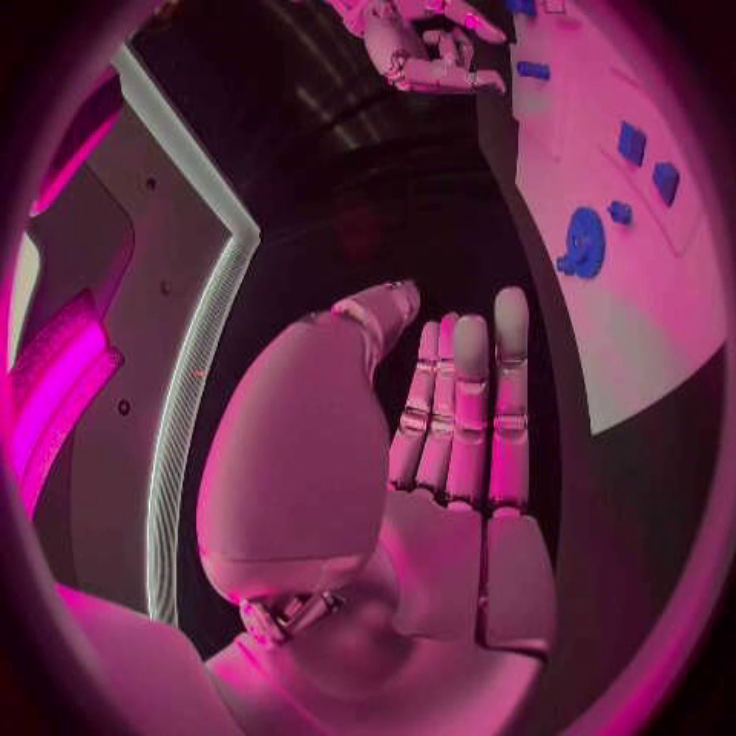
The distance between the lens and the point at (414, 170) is 978 mm.
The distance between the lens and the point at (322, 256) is 1042 mm.
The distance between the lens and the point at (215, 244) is 1182 mm.
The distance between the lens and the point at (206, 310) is 1171 mm.
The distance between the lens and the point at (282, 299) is 1070 mm.
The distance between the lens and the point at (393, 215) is 935 mm.
